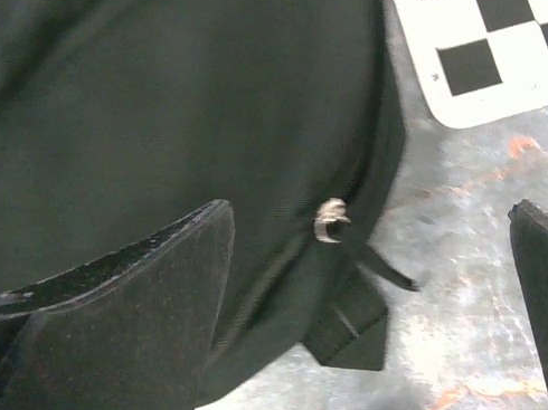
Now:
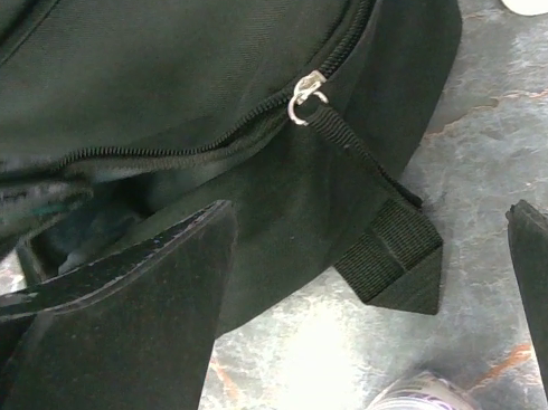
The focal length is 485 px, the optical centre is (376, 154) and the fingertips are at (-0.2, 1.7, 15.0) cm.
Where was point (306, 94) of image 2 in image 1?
[334, 219]
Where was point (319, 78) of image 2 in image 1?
[342, 205]
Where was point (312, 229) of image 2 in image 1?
[308, 314]
